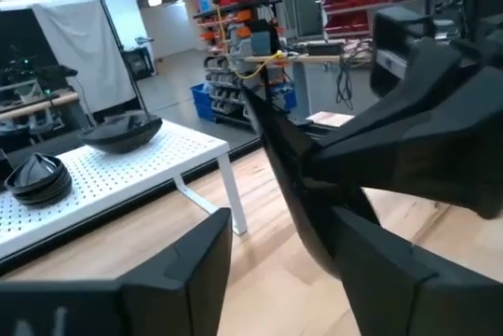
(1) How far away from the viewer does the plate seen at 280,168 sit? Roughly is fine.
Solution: 114 mm
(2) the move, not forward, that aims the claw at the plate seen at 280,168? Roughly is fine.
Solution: left: 1 mm and up: 17 mm
